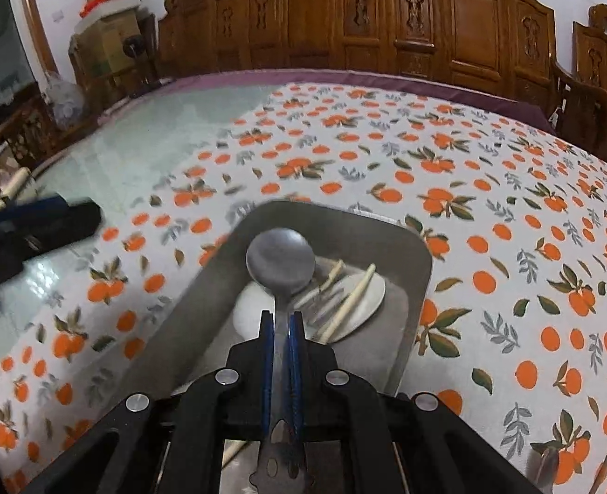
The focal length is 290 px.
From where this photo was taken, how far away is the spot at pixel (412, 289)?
Maybe 0.176 meters.
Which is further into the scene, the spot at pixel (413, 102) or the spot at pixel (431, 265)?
The spot at pixel (413, 102) is further.
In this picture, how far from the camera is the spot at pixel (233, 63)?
It's about 1.233 meters away.
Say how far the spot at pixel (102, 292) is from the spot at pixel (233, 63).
About 1.423 meters, straight-line.
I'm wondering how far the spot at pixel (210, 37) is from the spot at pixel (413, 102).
Approximately 1.343 meters.
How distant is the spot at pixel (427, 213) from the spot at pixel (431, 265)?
I'd say 0.122 meters.
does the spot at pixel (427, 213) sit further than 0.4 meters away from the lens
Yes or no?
No
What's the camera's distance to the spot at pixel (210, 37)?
Looks like 1.191 meters.
